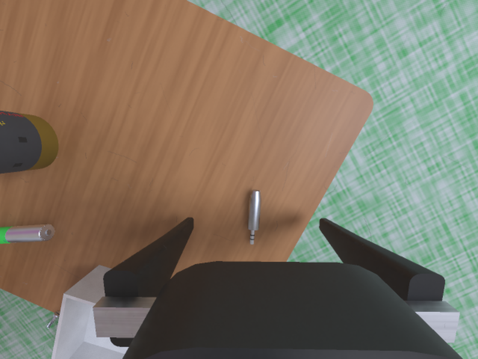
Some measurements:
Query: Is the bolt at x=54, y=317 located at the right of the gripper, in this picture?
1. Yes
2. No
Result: 2.
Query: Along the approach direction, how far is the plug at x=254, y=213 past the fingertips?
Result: 12 mm
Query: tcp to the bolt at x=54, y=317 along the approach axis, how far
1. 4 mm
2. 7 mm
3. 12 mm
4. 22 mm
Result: 4.
